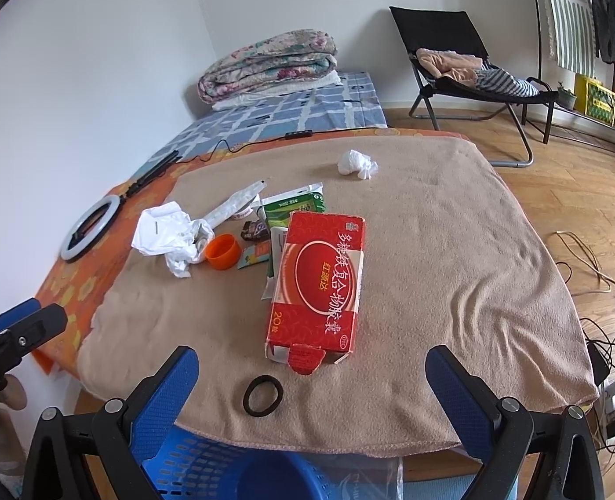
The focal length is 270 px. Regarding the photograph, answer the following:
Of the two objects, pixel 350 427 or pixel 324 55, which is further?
pixel 324 55

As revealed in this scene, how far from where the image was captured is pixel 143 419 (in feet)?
0.20

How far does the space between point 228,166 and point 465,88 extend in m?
0.81

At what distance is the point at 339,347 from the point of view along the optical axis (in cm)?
21.2

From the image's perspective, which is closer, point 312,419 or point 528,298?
point 312,419

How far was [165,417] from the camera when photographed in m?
0.07

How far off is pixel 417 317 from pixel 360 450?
131 mm

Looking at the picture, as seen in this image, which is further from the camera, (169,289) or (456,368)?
(169,289)

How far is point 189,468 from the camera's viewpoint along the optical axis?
270 mm

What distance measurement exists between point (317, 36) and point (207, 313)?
1.24 meters

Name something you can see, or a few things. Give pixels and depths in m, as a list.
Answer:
- tan blanket (450, 263): 0.269 m
- red box (318, 280): 0.239 m

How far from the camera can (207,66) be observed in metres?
1.37

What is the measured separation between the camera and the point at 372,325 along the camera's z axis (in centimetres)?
24.0

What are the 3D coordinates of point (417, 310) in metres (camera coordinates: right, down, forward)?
(0.105, 0.056, 0.239)

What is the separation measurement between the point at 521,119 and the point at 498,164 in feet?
2.88

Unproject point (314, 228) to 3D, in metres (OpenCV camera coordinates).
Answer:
(0.007, -0.020, 0.262)

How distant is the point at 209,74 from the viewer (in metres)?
1.09

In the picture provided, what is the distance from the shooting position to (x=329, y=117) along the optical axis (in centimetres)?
74.6
